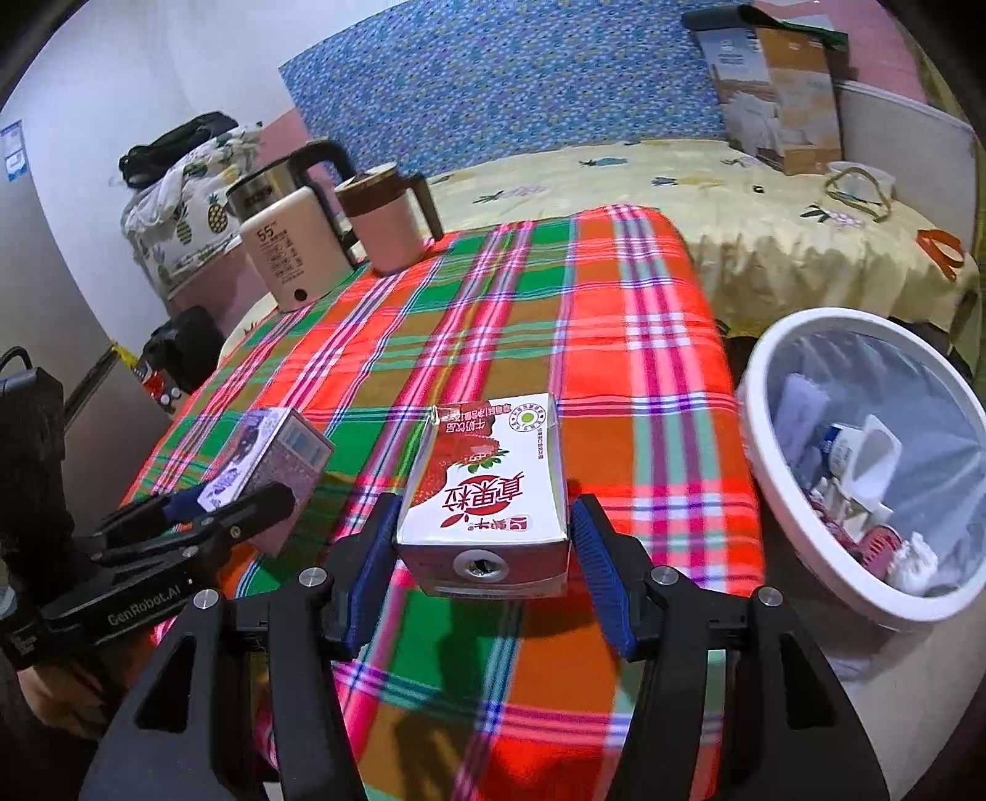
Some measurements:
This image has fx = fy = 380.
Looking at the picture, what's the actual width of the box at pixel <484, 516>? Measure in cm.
4.9 cm
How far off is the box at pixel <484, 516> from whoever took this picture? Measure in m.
0.106 m
